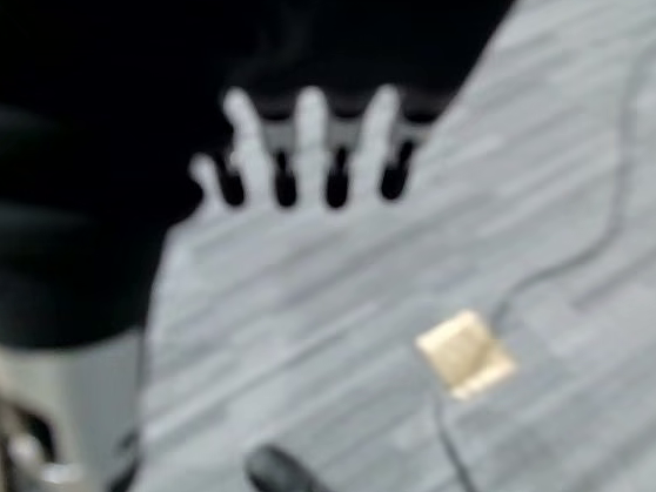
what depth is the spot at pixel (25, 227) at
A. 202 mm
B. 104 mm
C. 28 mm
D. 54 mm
B. 104 mm
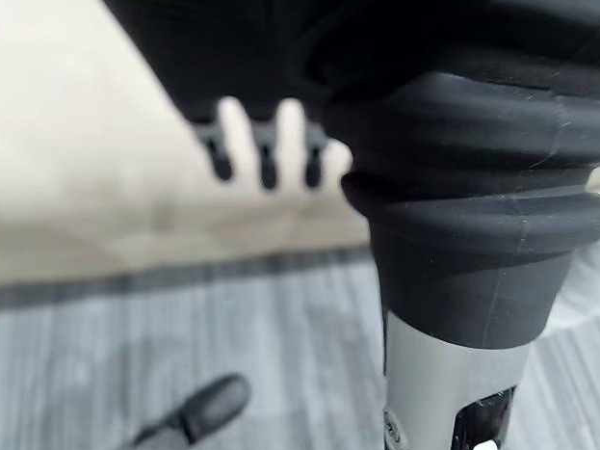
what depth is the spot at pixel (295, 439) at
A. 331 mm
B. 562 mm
B. 562 mm
